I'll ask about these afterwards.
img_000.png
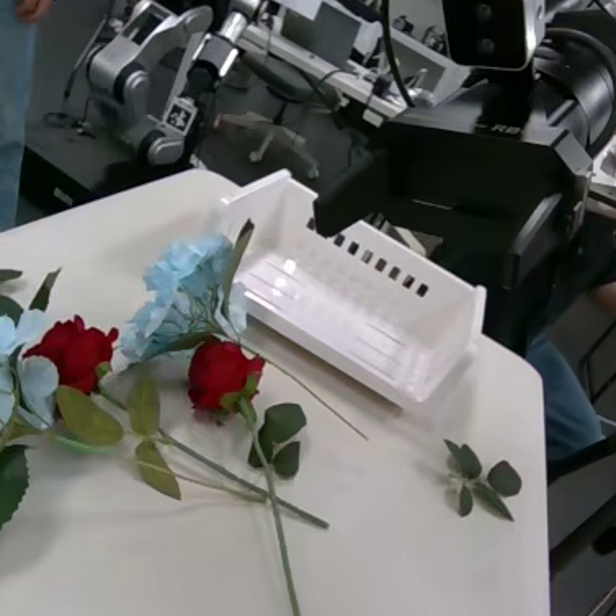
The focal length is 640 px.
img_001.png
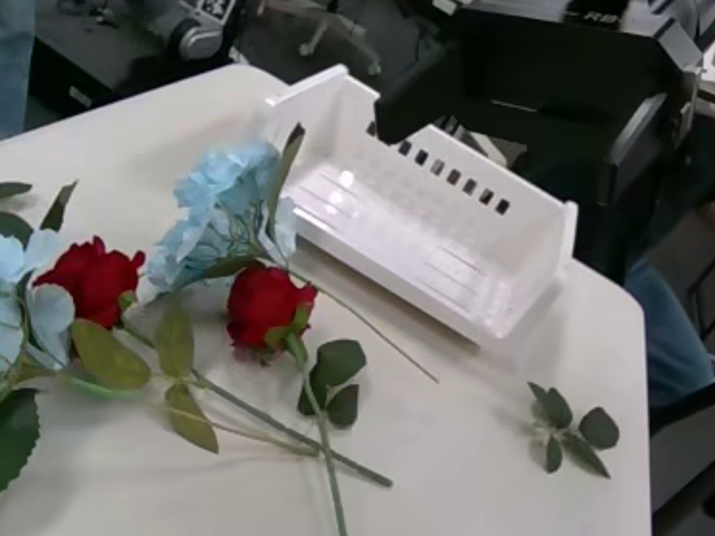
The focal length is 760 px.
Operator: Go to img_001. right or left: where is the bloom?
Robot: Left
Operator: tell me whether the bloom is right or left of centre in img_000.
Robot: Left
